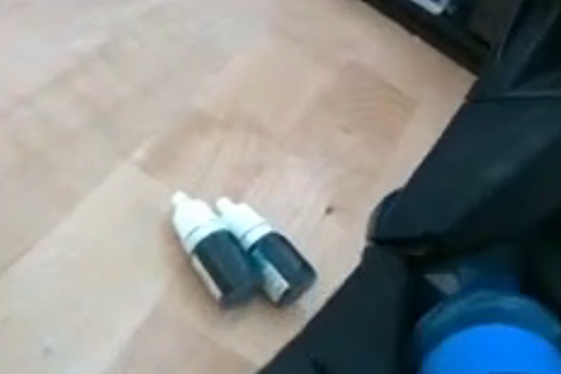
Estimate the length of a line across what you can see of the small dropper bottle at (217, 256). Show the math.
Actual size ~ 5.0 cm
Edges: (176, 192), (246, 300)
Size in pixels = sqrt((246 - 176)**2 + (300 - 192)**2) = 129 px
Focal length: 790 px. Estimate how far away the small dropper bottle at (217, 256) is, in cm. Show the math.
Distance from the camera = focal length * actual size / size in pixels = 790 * 5.0 / 129 = 30.6 cm
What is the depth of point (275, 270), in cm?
29.4
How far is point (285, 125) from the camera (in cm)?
38.1
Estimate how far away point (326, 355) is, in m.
0.073
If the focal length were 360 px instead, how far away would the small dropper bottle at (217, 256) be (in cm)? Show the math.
Distance from the camera = focal length * actual size / size in pixels = 360 * 5.0 / 129 = 14.0 cm
